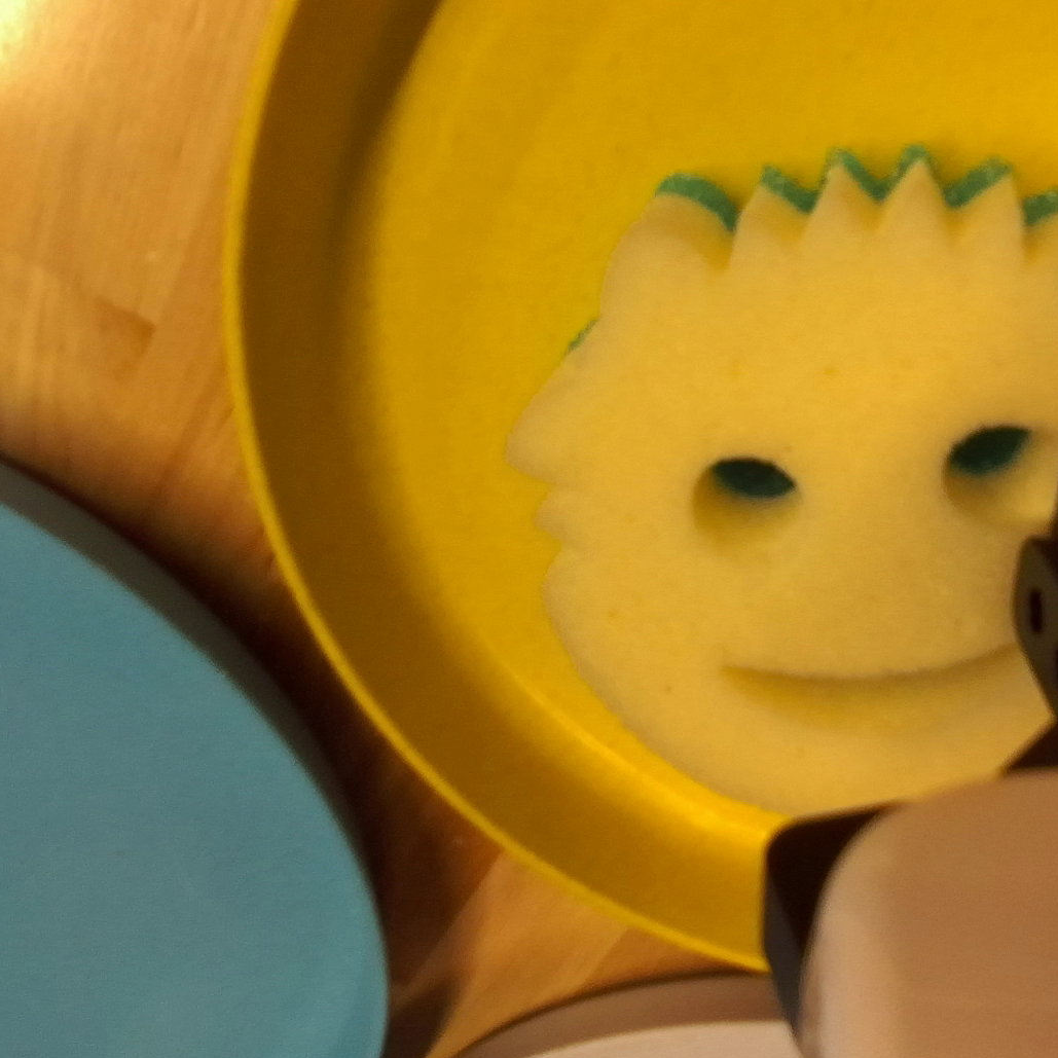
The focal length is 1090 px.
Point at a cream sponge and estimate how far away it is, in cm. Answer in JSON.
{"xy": [867, 340], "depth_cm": 14.5}
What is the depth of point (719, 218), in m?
0.153
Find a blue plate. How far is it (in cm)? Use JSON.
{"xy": [44, 919], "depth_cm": 25.6}
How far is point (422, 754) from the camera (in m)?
0.199
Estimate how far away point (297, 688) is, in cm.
22.4
